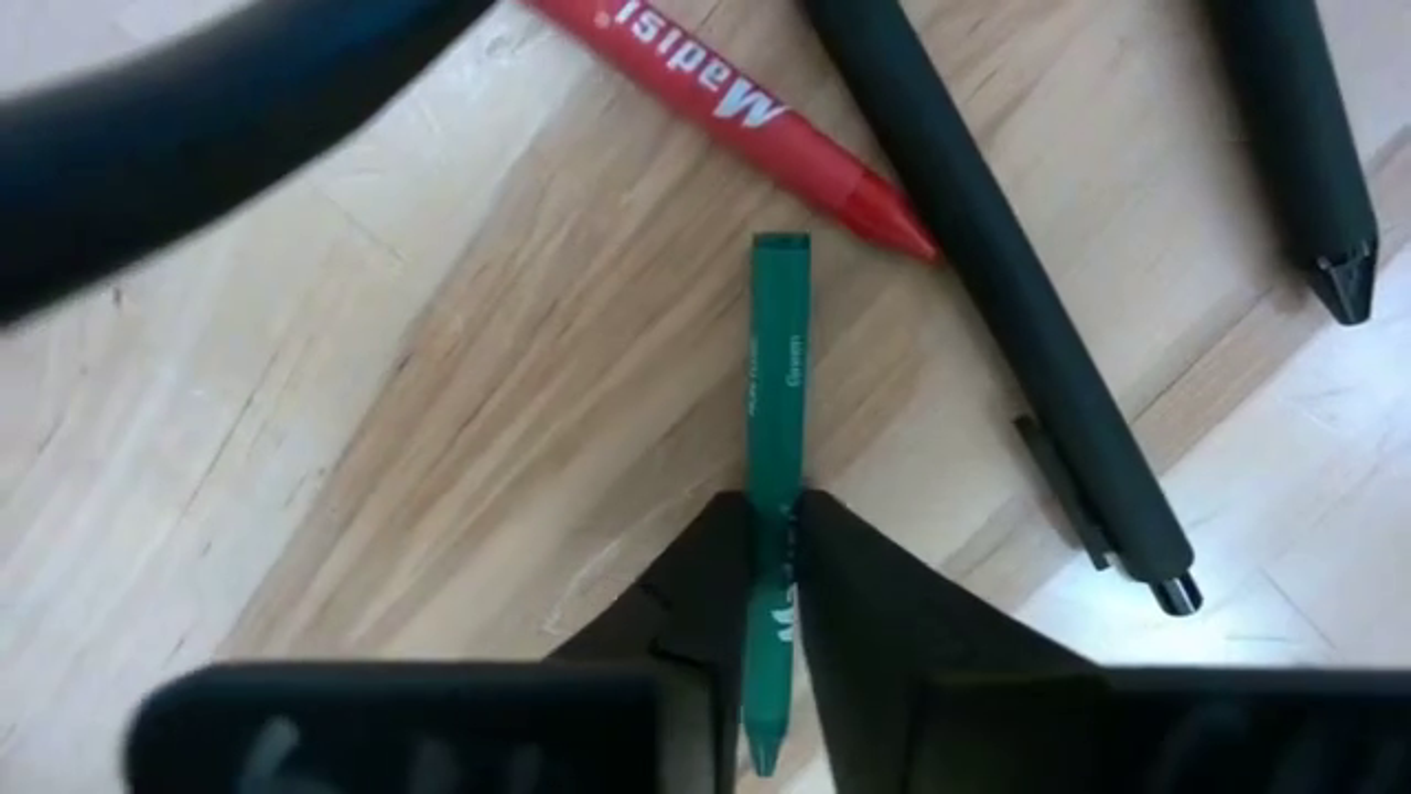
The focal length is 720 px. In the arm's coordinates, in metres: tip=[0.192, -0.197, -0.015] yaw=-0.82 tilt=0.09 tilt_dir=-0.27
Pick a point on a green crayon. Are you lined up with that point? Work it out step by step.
Green crayon: pixel (770, 420)
Going straight down, the gripper lands at: (776, 528)
Error right in the picture ≈ -0.003 m
Error up in the picture ≈ 0.020 m
Picture right, in the arm's axes = (cos(yaw), sin(yaw)) = (cos(-0.82), sin(-0.82)) = (0.682, -0.731)
Picture up, in the arm's axes = (-sin(yaw), cos(yaw)) = (0.731, 0.682)
Move = error right × picture right + error up × picture up = -0.003 × (0.682, -0.731) + 0.020 × (0.731, 0.682) = (0.013, 0.016) m
New position = tip + move = (0.192, -0.197) + (0.013, 0.016) = (0.205, -0.181) m
Distance to move = √(0.013² + 0.016²) = 0.021 m
Lined up (within 0.02 m)? 0.021 ≥ 0.02, so no
